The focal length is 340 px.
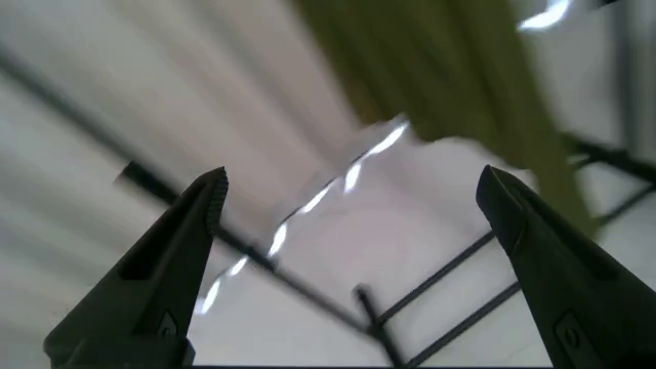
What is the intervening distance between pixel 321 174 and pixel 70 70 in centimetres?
87.5

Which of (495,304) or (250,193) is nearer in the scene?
(495,304)

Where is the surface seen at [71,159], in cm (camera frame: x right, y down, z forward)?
(-77.9, -8.5, 100.6)

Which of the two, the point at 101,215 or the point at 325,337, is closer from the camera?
the point at 325,337

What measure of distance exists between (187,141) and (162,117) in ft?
0.364

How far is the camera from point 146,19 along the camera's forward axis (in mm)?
921

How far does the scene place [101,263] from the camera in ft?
3.905

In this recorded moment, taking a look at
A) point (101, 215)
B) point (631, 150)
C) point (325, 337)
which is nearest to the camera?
point (631, 150)

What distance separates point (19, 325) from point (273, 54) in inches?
51.27

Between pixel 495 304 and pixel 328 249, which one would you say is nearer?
pixel 495 304

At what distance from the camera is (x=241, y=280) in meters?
1.367

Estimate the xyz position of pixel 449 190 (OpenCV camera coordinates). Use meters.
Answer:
(0.384, 0.010, 1.039)

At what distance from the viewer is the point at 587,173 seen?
82.3cm

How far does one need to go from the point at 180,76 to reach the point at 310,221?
69.8 centimetres

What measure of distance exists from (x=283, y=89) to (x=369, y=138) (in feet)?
1.357

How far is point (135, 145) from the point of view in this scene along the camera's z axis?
107.0 centimetres

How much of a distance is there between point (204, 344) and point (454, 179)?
1.079m

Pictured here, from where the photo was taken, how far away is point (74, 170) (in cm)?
102.2

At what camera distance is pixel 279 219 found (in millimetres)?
1427

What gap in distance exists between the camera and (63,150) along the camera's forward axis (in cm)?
98.7

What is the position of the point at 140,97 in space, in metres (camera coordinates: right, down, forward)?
(-0.570, -0.274, 1.016)

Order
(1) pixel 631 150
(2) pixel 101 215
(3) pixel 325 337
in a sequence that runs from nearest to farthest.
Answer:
(1) pixel 631 150, (3) pixel 325 337, (2) pixel 101 215

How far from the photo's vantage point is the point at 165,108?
1.056 meters
